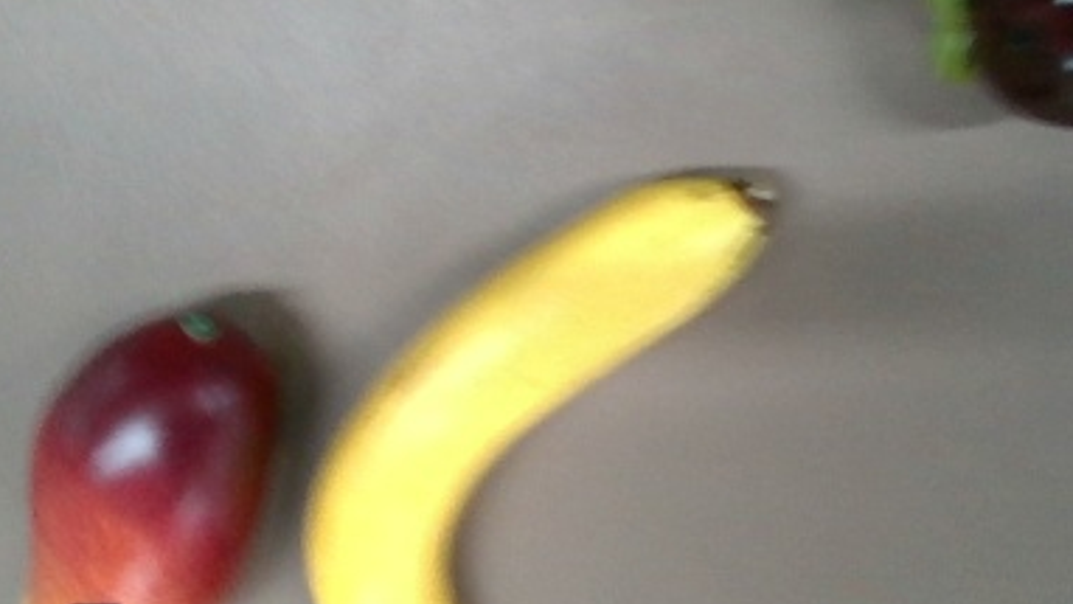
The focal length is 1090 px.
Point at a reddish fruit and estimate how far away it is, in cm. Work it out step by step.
Pixel: (153, 453)
Edge pixels: (31, 454), (256, 515)
Size in pixels = sqrt((256 - 31)**2 + (515 - 454)**2) = 233 px
Physical size ~ 6.4 cm
Depth = focal length * physical size / size in pixels = 1090 * 6.4 / 233 = 29.9 cm
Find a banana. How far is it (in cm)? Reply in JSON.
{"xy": [653, 257], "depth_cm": 27.4}
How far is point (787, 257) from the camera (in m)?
0.301
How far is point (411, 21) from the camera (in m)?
0.302
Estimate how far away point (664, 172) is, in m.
0.301
